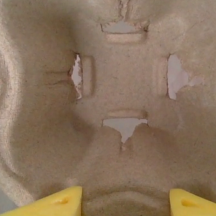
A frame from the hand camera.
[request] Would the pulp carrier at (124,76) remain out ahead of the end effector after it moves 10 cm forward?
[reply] nope
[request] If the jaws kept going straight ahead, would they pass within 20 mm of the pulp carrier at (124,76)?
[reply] nope
